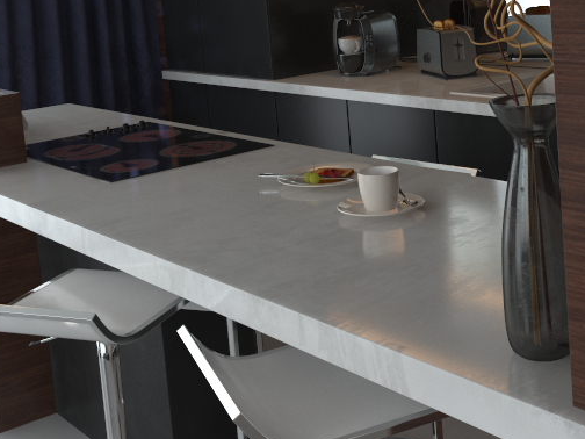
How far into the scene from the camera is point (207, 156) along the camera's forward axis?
9.39 ft

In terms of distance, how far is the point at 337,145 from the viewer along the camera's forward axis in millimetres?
4072

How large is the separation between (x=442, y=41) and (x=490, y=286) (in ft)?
7.71

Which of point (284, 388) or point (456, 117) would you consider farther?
point (456, 117)

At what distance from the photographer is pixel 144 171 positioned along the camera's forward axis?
2.74 metres

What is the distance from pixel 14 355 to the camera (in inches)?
123

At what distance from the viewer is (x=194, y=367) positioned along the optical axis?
260cm

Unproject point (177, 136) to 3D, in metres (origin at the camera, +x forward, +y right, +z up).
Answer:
(3.21, -0.36, 0.26)

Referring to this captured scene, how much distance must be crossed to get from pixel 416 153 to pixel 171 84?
1792mm

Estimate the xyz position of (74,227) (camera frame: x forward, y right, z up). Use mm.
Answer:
(2289, -468, -11)

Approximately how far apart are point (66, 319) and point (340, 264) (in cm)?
49

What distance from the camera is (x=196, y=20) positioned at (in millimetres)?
4749

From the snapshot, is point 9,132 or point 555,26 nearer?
point 555,26

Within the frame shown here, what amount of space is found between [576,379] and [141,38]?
4.10m

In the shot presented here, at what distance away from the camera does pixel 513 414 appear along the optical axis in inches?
50.1

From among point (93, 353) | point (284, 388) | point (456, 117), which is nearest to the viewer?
point (284, 388)

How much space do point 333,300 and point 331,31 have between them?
2.97m

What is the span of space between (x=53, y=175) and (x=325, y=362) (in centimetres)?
132

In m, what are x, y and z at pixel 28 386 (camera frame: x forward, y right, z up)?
(3.17, -0.76, -0.47)

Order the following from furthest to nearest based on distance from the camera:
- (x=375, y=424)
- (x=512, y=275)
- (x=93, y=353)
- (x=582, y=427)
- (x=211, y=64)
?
(x=211, y=64) > (x=512, y=275) > (x=93, y=353) > (x=375, y=424) > (x=582, y=427)

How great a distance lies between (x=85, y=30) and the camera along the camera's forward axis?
15.8 feet

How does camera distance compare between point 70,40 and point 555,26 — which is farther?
point 70,40

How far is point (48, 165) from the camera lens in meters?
2.96
